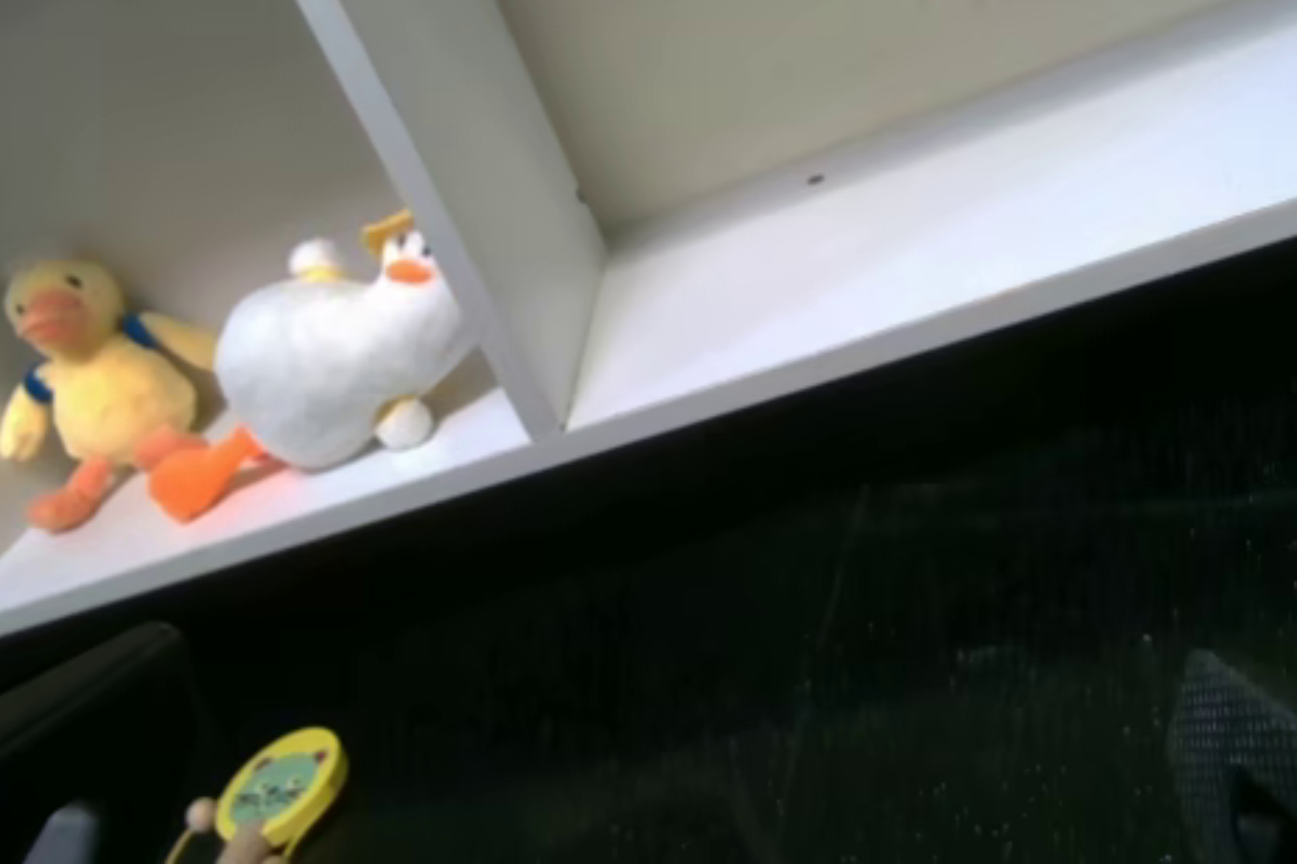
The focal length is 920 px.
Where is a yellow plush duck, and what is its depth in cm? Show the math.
Position in the image: (107, 378)
Edge pixels: (100, 504), (112, 278)
Apparent size = √((112 - 100)² + (504 - 278)²) = 226 px
Actual size ≈ 11.3 cm
Distance = focal length × actual size / apparent size = 920 × 11.3 / 226 = 46.0 cm
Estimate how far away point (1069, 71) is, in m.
0.43
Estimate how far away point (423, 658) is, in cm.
39.6
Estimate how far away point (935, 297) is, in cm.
30.0
